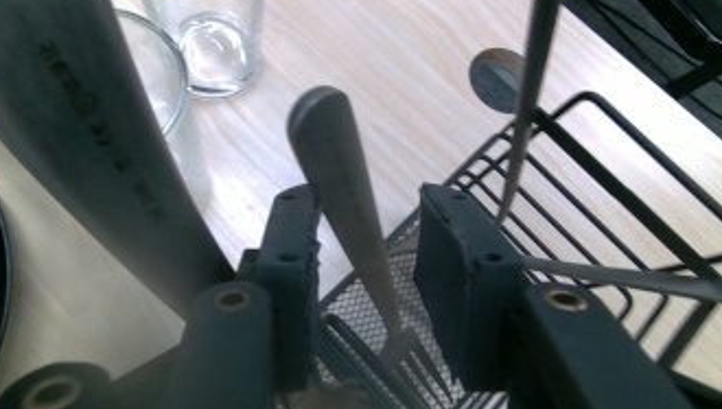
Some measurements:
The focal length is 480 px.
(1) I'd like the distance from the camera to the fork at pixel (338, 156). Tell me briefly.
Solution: That's 0.073 m.
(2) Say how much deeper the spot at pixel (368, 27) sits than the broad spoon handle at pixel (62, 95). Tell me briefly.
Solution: The gap is 0.261 m.
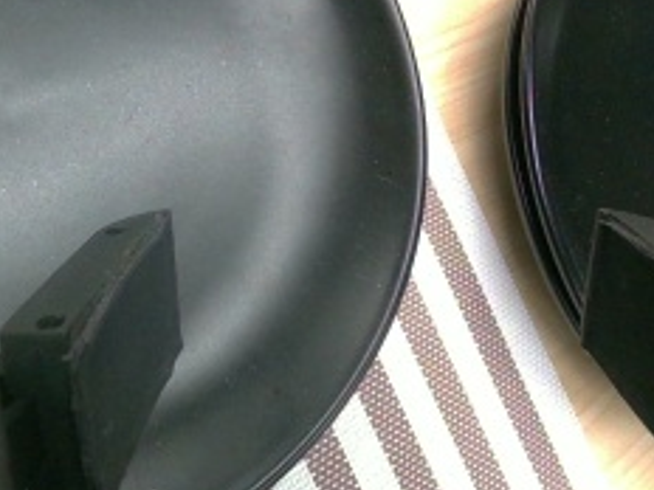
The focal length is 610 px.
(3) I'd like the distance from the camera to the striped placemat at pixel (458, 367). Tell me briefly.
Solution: That's 0.196 m.
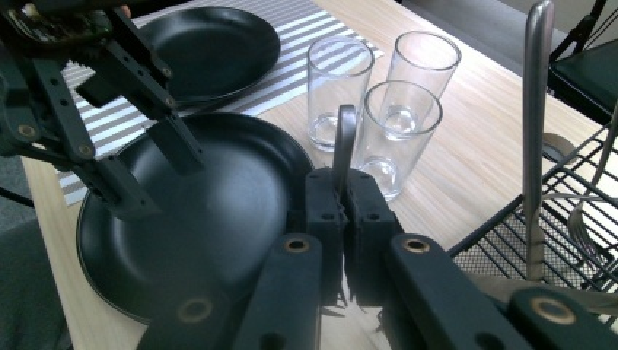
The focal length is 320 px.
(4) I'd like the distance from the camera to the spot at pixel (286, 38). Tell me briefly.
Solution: That's 0.490 m.
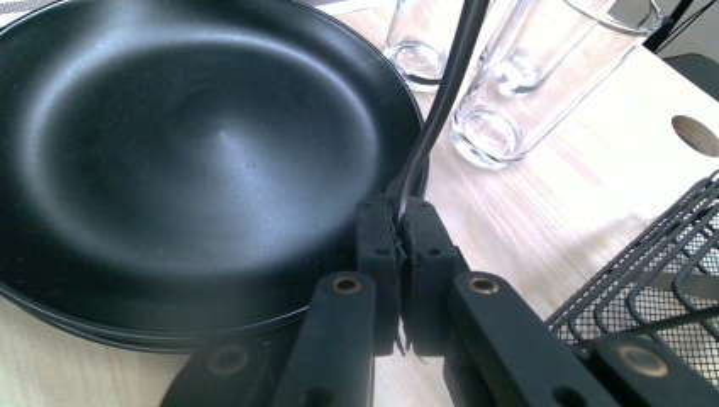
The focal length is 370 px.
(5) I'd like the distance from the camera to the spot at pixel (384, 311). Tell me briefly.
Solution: That's 0.082 m.
